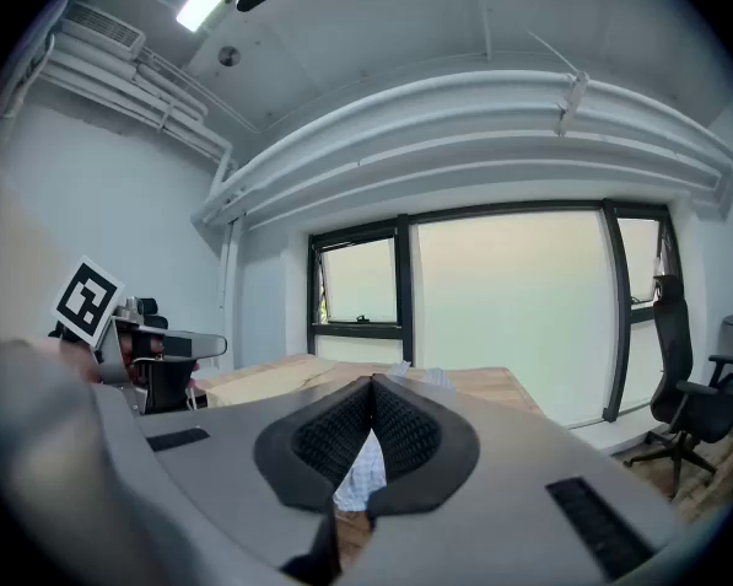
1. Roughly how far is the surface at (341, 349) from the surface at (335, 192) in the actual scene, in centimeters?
134 cm
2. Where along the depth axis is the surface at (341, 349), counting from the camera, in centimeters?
164 cm
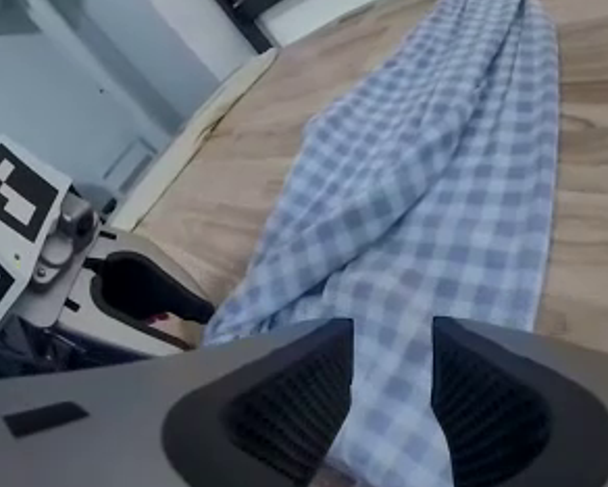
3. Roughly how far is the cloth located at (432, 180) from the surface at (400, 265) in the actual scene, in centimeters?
6 cm
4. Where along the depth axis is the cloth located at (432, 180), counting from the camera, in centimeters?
20 cm
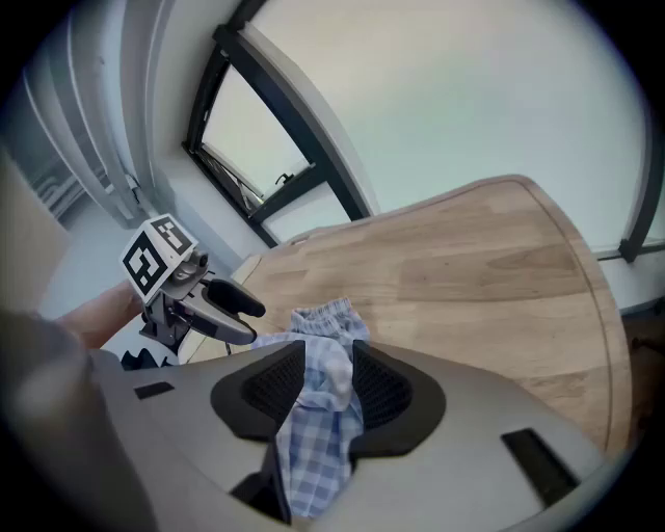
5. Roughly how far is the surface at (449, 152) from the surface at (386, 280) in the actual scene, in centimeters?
64 cm
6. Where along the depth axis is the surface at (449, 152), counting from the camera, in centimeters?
45 cm
